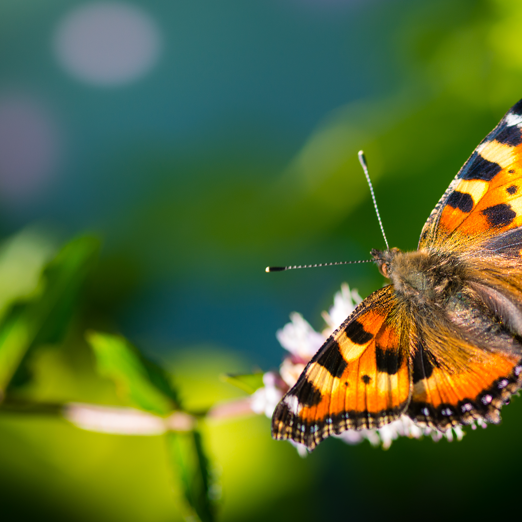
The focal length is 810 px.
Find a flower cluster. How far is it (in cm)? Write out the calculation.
Pixel: (301, 357)
Edge pixels: (279, 334), (459, 439)
Span in the image = √((459 − 279)² + (439 − 334)²) = 208 px
Physical span ≈ 2.4 cm
Distance from the camera = focal length × physical span / span in the image = 810 × 2.4 / 208 = 9.3 cm
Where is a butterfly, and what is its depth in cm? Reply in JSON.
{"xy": [457, 297], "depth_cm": 9.1}
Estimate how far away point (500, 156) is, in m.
0.089
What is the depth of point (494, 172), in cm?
9.0
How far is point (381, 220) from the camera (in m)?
0.130
